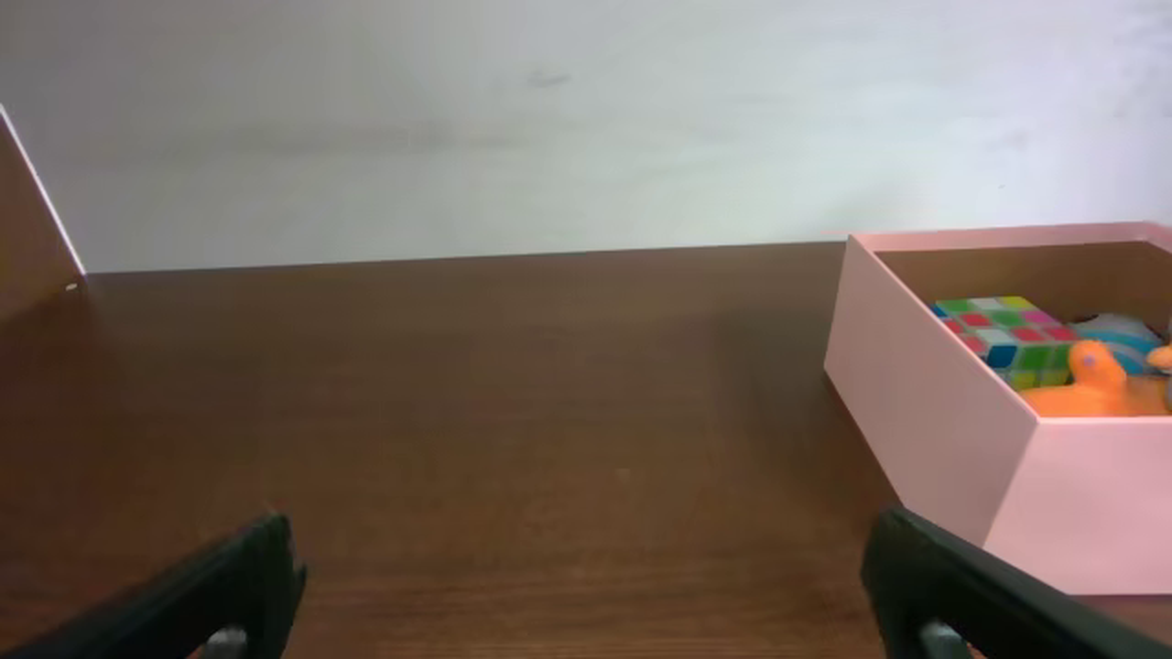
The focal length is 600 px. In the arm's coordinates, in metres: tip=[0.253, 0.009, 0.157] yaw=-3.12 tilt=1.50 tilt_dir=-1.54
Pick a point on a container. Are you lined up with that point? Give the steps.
Container: pixel (925, 432)
Spot straight below the gripper: below the image
Offset right in the image ~ 0.156 m
Offset up in the image ~ 0.156 m
Image right, in the arm's axes = (cos(yaw), sin(yaw)) = (cos(-3.12), sin(-3.12)) = (-1.000, -0.022)
Image up, in the arm's axes = (-sin(yaw), cos(yaw)) = (0.022, -1.000)
Move = offset right * image right + offset up * image up = 0.156 * (-1.000, -0.022) + 0.156 * (0.022, -1.000) = (-0.153, -0.159) m
Goal = tip + move = (0.253, 0.009) + (-0.153, -0.159) = (0.100, -0.150) m
Distance to move = sqrt((-0.153)**2 + (-0.159)**2) = 0.221 m
Lined up (within 0.02 m)? 0.221 >= 0.02, so no
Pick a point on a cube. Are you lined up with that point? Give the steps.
Cube: pixel (998, 326)
Spot straight below the gripper: below the image
Offset right in the image ~ 0.239 m
Offset up in the image ~ 0.242 m
Image right, in the arm's axes = (cos(yaw), sin(yaw)) = (cos(-3.12), sin(-3.12)) = (-1.000, -0.022)
Image up, in the arm's axes = (-sin(yaw), cos(yaw)) = (0.022, -1.000)
Move = offset right * image right + offset up * image up = 0.239 * (-1.000, -0.022) + 0.242 * (0.022, -1.000) = (-0.234, -0.247) m
Goal = tip + move = (0.253, 0.009) + (-0.234, -0.247) = (0.019, -0.238) m
Distance to move = sqrt((-0.234)**2 + (-0.247)**2) = 0.340 m
Lined up (within 0.02 m)? 0.340 >= 0.02, so no
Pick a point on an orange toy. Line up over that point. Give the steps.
Orange toy: pixel (1094, 372)
Spot straight below the gripper: below the image
Offset right in the image ~ 0.247 m
Offset up in the image ~ 0.179 m
Image right, in the arm's axes = (cos(yaw), sin(yaw)) = (cos(-3.12), sin(-3.12)) = (-1.000, -0.022)
Image up, in the arm's axes = (-sin(yaw), cos(yaw)) = (0.022, -1.000)
Move = offset right * image right + offset up * image up = 0.247 * (-1.000, -0.022) + 0.179 * (0.022, -1.000) = (-0.243, -0.184) m
Goal = tip + move = (0.253, 0.009) + (-0.243, -0.184) = (0.010, -0.175) m
Distance to move = sqrt((-0.243)**2 + (-0.184)**2) = 0.305 m
Lined up to begin with (within 0.02 m)? 0.305 >= 0.02, so no
